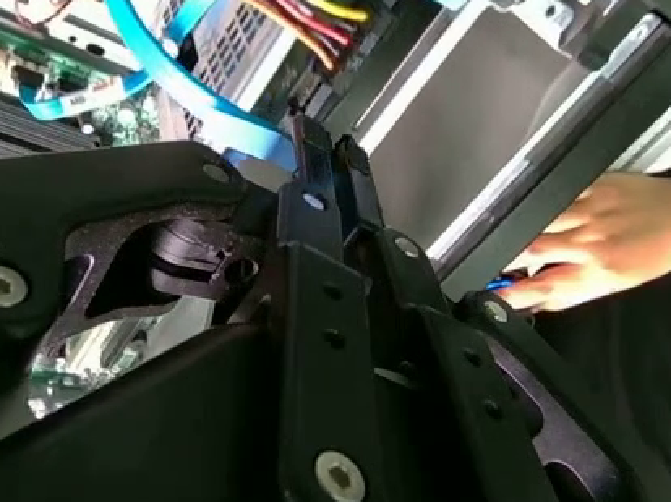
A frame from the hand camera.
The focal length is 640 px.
What depth does the camera see the spot at [245, 93] at in cm?

18.3 centimeters

Between the spot at [29, 70] and the spot at [572, 146], what's closest to the camera?

The spot at [572, 146]

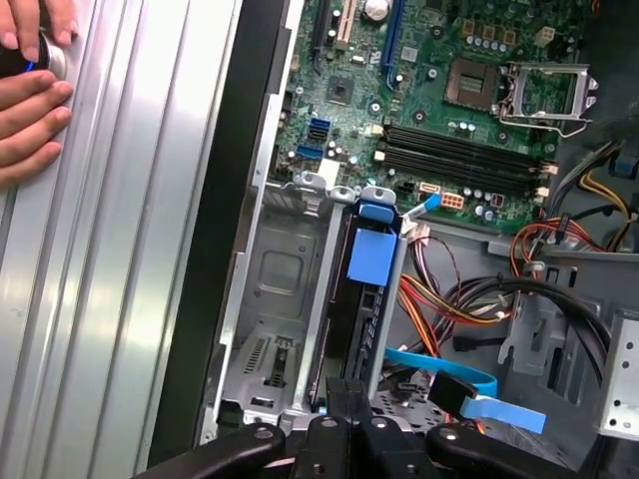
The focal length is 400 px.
What depth does the camera see the spot at [487, 286] at in cm?

31.5 centimeters

